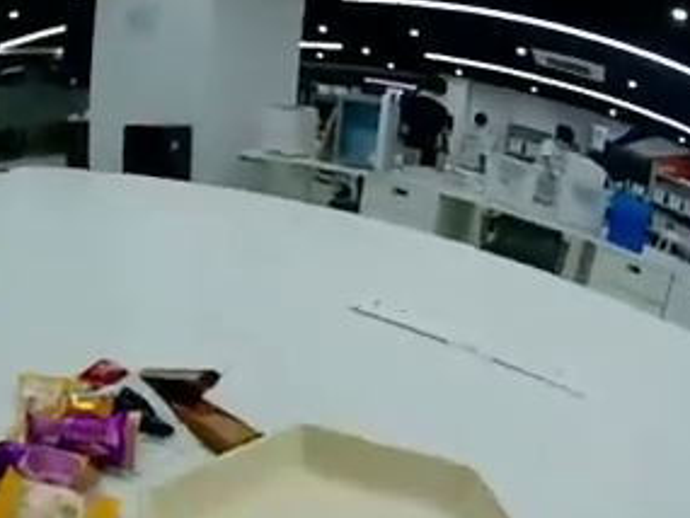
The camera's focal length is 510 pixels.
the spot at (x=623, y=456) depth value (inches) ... 15.7
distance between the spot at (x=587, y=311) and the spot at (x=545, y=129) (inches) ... 239.1
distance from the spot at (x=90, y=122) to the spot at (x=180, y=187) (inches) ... 89.6
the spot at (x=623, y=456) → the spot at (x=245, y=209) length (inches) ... 36.7
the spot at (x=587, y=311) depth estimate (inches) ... 34.2
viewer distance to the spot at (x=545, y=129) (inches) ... 244.6
